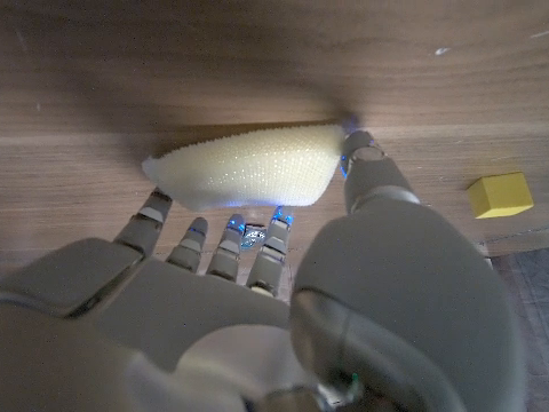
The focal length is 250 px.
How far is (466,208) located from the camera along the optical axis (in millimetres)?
302

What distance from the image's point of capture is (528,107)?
143mm

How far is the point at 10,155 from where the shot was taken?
0.134m

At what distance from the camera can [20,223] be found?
0.247m

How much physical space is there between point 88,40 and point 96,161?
0.292 feet

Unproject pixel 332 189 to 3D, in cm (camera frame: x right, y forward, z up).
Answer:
(4.7, 22.3, 1.3)

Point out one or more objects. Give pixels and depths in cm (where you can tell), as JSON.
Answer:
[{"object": "yellow block", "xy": [499, 196], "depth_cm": 21.6}, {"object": "sponge", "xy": [253, 166]}]

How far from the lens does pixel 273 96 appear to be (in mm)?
116

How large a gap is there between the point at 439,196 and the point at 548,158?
7.1 cm

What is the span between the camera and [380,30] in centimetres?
9.3

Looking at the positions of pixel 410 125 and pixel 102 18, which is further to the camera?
pixel 410 125

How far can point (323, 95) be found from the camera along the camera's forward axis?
0.391 ft

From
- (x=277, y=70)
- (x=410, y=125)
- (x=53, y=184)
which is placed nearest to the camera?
(x=277, y=70)

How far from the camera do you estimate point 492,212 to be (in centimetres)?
22.2

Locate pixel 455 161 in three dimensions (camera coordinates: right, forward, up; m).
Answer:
(0.123, 0.193, 0.028)

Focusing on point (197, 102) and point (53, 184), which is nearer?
point (197, 102)

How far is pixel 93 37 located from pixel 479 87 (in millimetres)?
157

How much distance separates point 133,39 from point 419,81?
0.375ft
